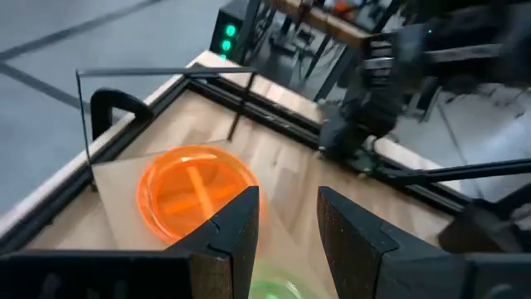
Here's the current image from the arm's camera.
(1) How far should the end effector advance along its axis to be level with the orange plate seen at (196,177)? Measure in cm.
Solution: Around 24.0 cm forward.
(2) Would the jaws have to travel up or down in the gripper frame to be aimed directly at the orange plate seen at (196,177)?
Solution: Move down.
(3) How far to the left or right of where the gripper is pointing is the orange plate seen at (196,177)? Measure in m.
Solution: That's 0.109 m to the left.
